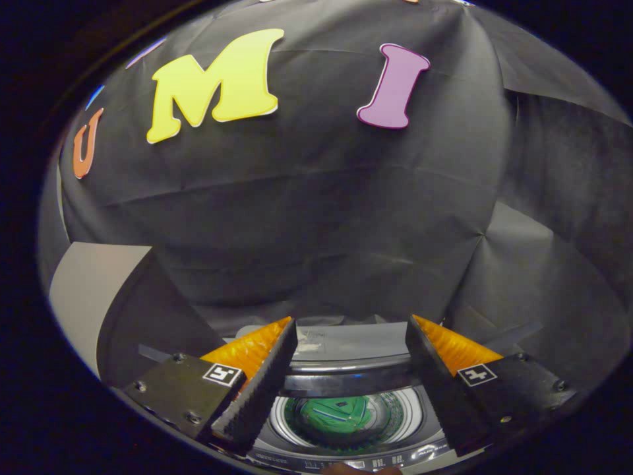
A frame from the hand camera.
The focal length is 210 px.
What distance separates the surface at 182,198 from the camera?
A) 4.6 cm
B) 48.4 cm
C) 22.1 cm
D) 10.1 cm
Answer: B) 48.4 cm
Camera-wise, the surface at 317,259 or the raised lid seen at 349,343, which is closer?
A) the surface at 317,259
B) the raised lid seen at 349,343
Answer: B) the raised lid seen at 349,343
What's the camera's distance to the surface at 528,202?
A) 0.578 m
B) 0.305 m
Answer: B) 0.305 m
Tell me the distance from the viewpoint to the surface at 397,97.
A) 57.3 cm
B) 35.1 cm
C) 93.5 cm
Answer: B) 35.1 cm
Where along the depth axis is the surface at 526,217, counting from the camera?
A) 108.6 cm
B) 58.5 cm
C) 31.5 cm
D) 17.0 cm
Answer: C) 31.5 cm
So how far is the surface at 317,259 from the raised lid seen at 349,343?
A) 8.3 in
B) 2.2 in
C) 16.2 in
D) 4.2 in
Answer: C) 16.2 in
